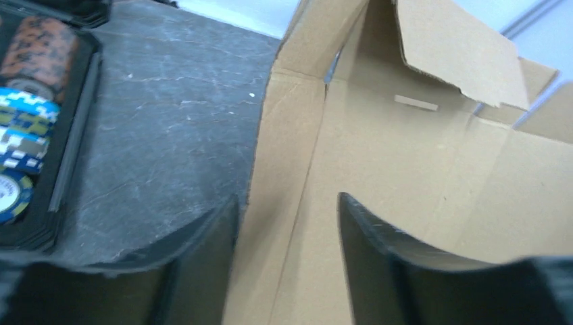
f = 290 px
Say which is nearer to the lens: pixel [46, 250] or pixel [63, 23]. pixel [46, 250]
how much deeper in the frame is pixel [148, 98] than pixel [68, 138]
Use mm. 116 millimeters
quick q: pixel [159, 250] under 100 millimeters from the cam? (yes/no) yes
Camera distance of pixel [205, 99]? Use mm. 375 millimeters
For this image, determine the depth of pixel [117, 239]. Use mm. 247 millimeters
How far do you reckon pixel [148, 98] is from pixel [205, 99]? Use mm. 69 millimeters
